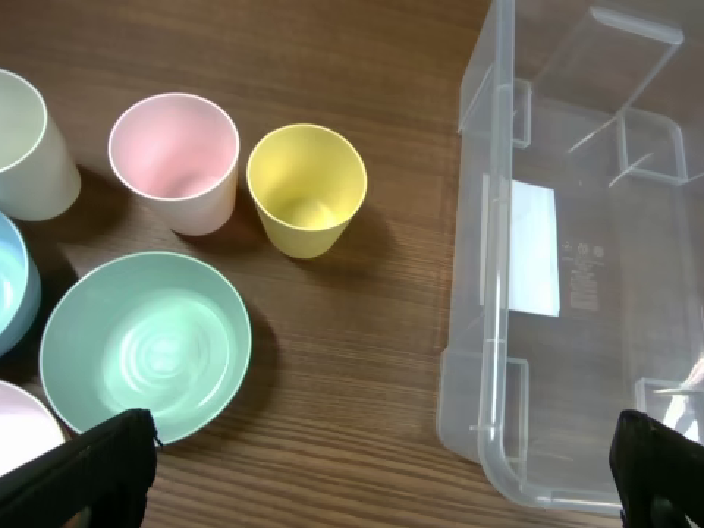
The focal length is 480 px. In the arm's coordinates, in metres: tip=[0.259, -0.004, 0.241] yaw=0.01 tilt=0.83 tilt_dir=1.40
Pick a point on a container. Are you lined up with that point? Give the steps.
Container: at (654, 254)
Where the gripper would land, going straight down: (312, 439)
Error right in the picture ~ 0.301 m
Error up in the picture ~ 0.162 m
Picture right, in the arm's axes = (cos(yaw), sin(yaw)) = (cos(0.01), sin(0.01)) = (1.000, 0.010)
Picture up, in the arm's axes = (-sin(yaw), cos(yaw)) = (-0.010, 1.000)
Move = error right * picture right + error up * picture up = 0.301 * (1.000, 0.010) + 0.162 * (-0.010, 1.000) = (0.299, 0.165) m
Target = tip + move = (0.259, -0.004) + (0.299, 0.165) = (0.558, 0.161) m
Distance to move = sqrt(0.299**2 + 0.165**2) = 0.342 m
Lined up (within 0.02 m)? 0.342 >= 0.02, so no
